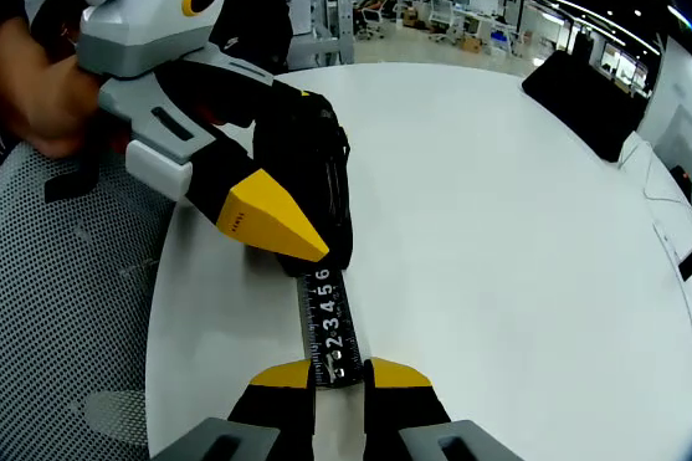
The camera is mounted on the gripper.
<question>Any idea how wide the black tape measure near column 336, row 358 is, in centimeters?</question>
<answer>2.2 cm.</answer>
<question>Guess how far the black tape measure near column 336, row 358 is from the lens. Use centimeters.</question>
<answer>10.9 cm.</answer>
